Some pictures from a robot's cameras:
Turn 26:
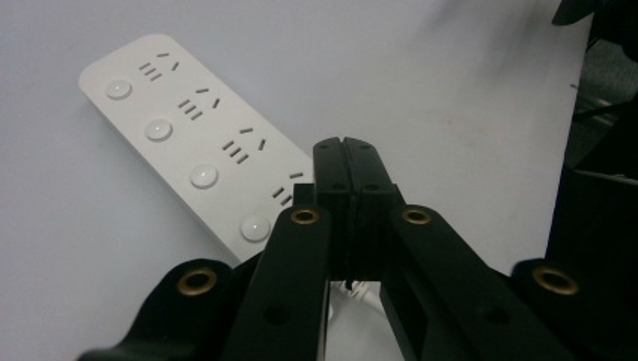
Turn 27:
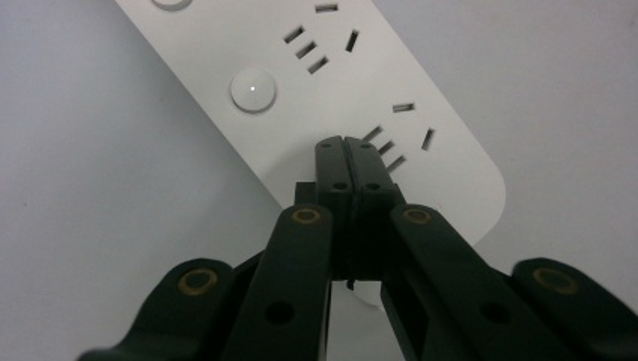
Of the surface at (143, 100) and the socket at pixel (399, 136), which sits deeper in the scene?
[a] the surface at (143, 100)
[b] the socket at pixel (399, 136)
[a]
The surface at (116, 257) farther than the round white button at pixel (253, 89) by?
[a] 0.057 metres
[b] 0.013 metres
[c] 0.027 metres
[c]
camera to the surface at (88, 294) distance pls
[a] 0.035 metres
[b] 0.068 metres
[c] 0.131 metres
[c]
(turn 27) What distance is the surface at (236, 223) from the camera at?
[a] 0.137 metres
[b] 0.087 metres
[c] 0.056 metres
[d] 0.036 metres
[a]
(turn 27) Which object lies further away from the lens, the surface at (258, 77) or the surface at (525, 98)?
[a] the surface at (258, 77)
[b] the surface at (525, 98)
[b]
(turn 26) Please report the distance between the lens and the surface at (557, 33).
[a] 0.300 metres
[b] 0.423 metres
[a]
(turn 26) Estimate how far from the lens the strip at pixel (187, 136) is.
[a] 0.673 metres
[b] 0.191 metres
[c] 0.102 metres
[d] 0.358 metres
[b]
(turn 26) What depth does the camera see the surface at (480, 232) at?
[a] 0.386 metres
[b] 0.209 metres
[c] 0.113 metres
[b]
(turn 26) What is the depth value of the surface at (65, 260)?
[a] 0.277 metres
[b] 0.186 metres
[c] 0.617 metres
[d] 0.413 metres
[b]
